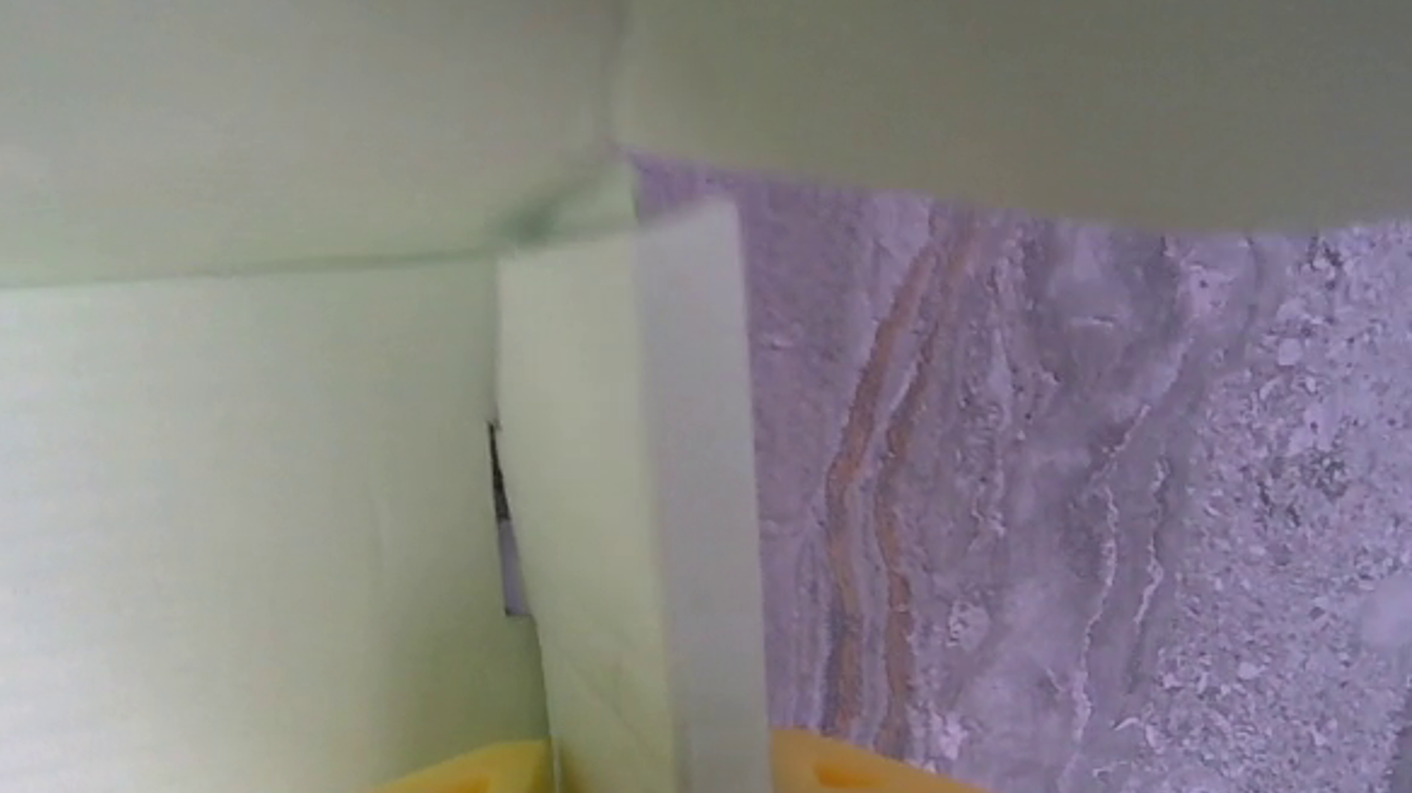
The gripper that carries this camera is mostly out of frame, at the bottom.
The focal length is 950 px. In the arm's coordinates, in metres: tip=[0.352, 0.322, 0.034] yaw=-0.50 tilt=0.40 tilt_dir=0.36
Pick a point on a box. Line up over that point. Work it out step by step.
Box: at (639, 566)
Where the gripper would land: (652, 779)
Error right in the picture ≈ -0.006 m
Error up in the picture ≈ 0.028 m
Picture right, in the arm's axes = (cos(yaw), sin(yaw)) = (cos(-0.50), sin(-0.50)) = (0.878, -0.479)
Picture up, in the arm's axes = (-sin(yaw), cos(yaw)) = (0.479, 0.878)
Move = error right · picture right + error up · picture up = -0.006 · (0.878, -0.479) + 0.028 · (0.479, 0.878) = (0.008, 0.027) m
New position = tip + move = (0.352, 0.322) + (0.008, 0.027) = (0.360, 0.349) m
Length of the move = √(0.008² + 0.027²) = 0.028 m
Lined up before the move (within 0.02 m)? 0.028 ≥ 0.02, so no
